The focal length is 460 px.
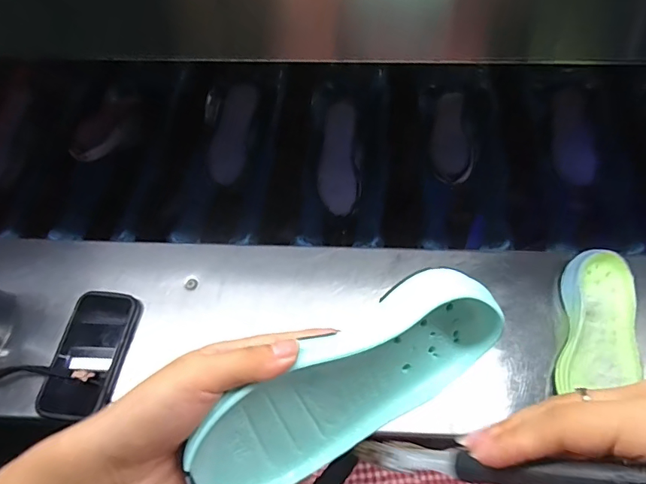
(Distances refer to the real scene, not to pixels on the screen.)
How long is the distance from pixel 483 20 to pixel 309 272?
524 mm

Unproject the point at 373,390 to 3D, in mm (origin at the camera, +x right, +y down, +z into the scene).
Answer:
(32, 93, 284)

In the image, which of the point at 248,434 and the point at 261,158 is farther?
the point at 261,158

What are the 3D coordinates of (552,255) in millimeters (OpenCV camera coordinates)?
(305, 17, 589)

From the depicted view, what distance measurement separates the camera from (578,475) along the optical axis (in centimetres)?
17.3

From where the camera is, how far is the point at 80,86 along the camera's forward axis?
2.675ft

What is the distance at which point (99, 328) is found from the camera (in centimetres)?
59.2

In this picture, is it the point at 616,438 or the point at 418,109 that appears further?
the point at 418,109

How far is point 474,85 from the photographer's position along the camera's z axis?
0.817 metres

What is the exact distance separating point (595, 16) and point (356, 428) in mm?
606

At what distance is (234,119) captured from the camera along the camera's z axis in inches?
30.10

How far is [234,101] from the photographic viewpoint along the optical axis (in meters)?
0.764

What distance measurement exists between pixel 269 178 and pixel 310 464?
0.523m

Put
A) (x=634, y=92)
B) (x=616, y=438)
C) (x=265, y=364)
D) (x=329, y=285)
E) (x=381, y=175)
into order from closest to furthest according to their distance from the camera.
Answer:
1. (x=616, y=438)
2. (x=265, y=364)
3. (x=329, y=285)
4. (x=381, y=175)
5. (x=634, y=92)

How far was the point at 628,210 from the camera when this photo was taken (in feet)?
2.254

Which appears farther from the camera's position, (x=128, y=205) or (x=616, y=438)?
(x=128, y=205)

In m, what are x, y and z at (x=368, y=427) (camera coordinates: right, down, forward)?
(0.029, 0.118, 0.290)

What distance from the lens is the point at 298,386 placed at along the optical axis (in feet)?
0.862

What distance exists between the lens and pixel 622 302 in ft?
1.760

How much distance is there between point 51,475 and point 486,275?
0.523m

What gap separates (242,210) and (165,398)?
0.523m

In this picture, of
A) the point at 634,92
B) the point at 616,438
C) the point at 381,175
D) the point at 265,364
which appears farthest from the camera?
the point at 634,92

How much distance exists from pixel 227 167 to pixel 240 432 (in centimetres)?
55.9
